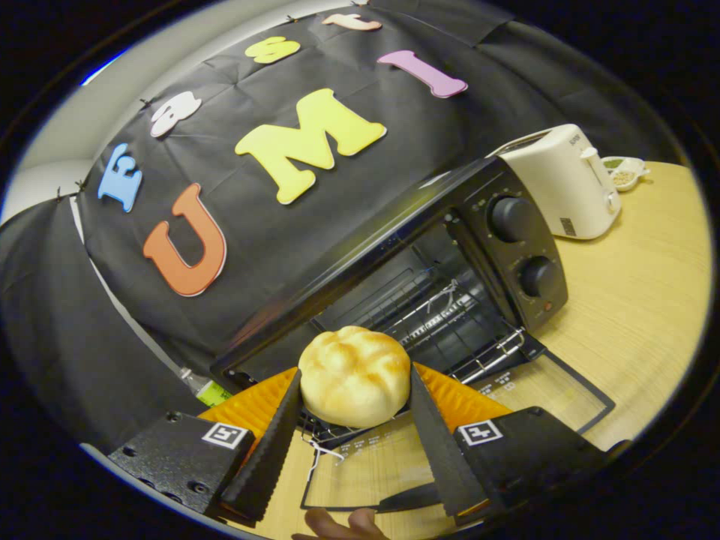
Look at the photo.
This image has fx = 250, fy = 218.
Give the pixel coordinates of a bread roll.
(354, 375)
What's the as-the-crow-flies distance from the spot at pixel (299, 100) to the spot at pixel (320, 201), in inches?
They're about 16.1 inches apart.
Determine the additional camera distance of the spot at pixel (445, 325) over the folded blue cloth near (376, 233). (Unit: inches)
I don't see a folded blue cloth.
How much distance separates the camera from the spot at pixel (269, 173), in inches?
22.5 inches or so.
